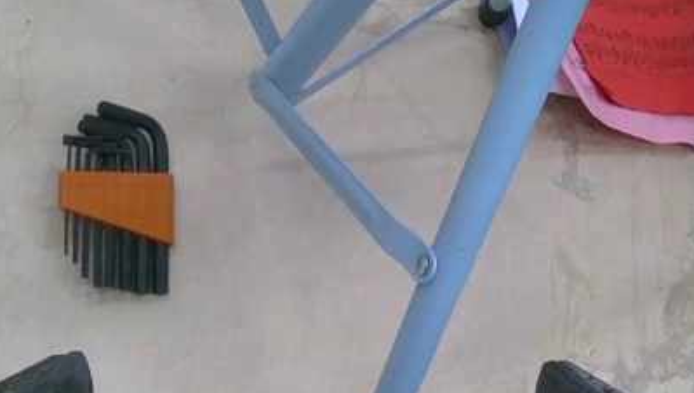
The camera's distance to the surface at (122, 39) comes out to 13.9 in.
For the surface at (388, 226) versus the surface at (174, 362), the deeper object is the surface at (174, 362).
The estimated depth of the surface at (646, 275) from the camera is 18.4 in.
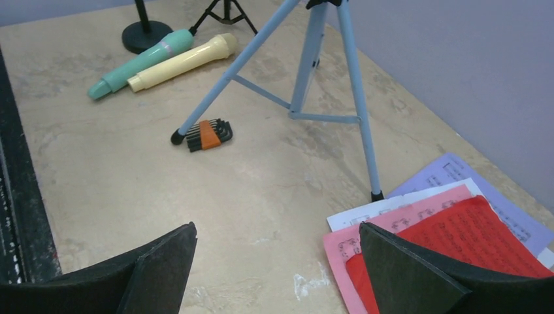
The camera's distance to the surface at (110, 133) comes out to 18.7 in.
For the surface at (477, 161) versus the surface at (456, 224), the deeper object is the surface at (477, 161).
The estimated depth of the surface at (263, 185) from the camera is 18.0 in.
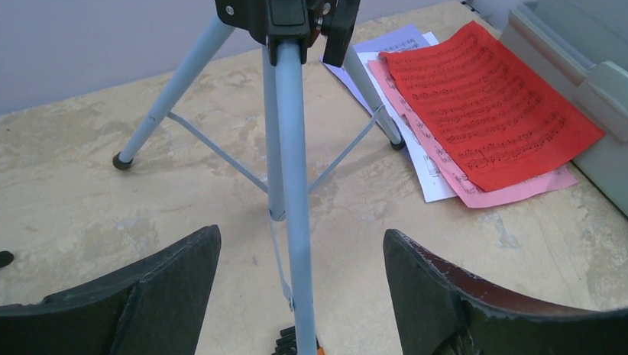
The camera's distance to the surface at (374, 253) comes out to 14.6 in.
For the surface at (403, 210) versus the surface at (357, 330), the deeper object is the surface at (403, 210).
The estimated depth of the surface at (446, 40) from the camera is 23.6 in.
